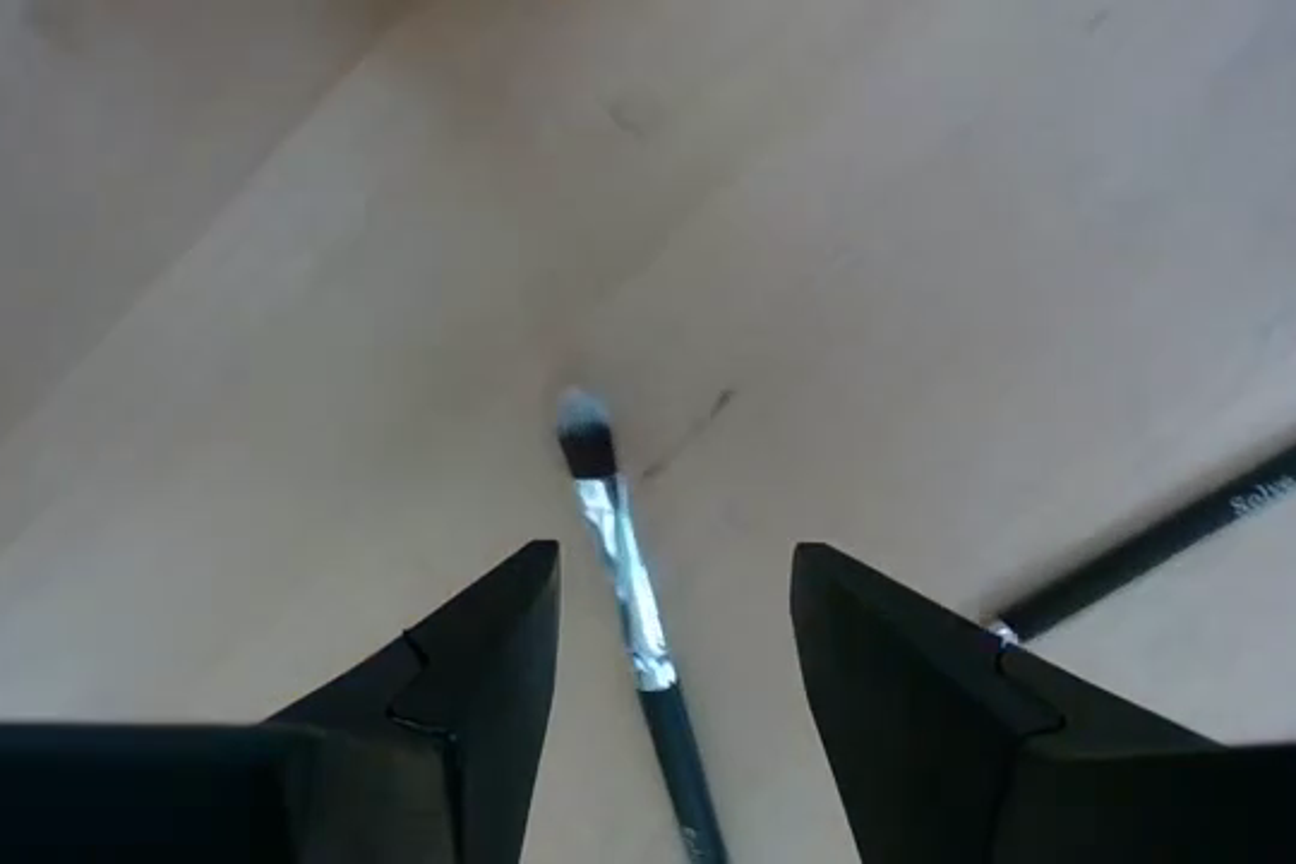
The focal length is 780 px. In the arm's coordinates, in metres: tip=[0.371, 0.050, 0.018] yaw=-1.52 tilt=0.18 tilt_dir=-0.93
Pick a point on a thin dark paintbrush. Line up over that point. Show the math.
Thin dark paintbrush: pixel (625, 589)
Spot straight below the gripper: (642, 517)
Gap right in the picture ≈ -0.003 m
Gap up in the picture ≈ -0.013 m
Picture right, in the arm's axes = (cos(yaw), sin(yaw)) = (cos(-1.52), sin(-1.52)) = (0.051, -0.999)
Picture up, in the arm's axes = (-sin(yaw), cos(yaw)) = (0.999, 0.051)
Move = gap right × picture right + gap up × picture up = -0.003 × (0.051, -0.999) + (-0.013) × (0.999, 0.051) = (-0.013, 0.002) m
New position = tip + move = (0.371, 0.050) + (-0.013, 0.002) = (0.358, 0.052) m
Distance to move = √((-0.013)² + 0.002²) = 0.013 m
Lined up before moving (within 0.02 m)? 0.013 < 0.02, so yes
